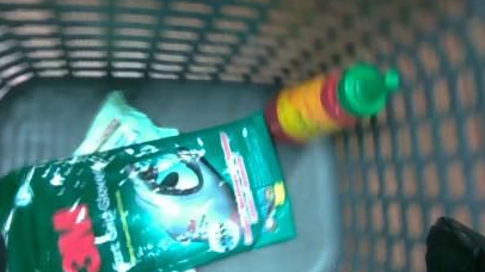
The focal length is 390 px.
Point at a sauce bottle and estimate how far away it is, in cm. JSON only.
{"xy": [315, 107], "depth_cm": 34.8}
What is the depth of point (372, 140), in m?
0.40
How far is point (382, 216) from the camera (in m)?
0.38
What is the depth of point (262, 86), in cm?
44.0
